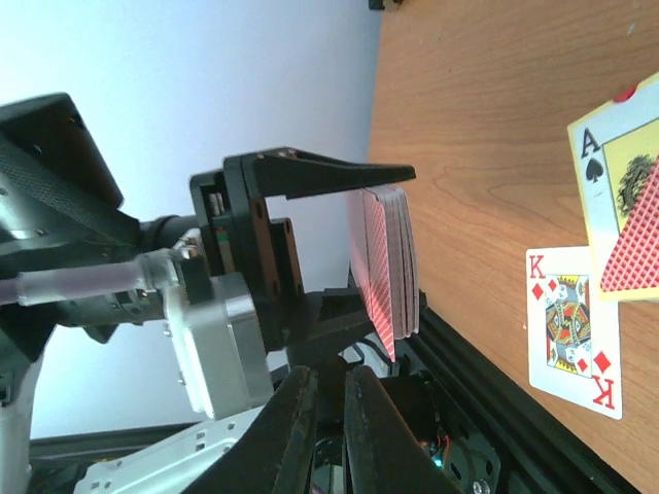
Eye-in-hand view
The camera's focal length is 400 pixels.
Of the spot at pixel [223, 182] and the spot at pixel [110, 138], the one in front from the camera's view is the spot at pixel [223, 182].
Looking at the spot at pixel [109, 421] and the spot at pixel [573, 418], what sits nearer the lens is the spot at pixel [573, 418].
The spot at pixel [543, 57] is at a depth of 24.9 cm.
Relative to the camera, the spot at pixel [625, 342] sits at a depth of 19.7 cm.
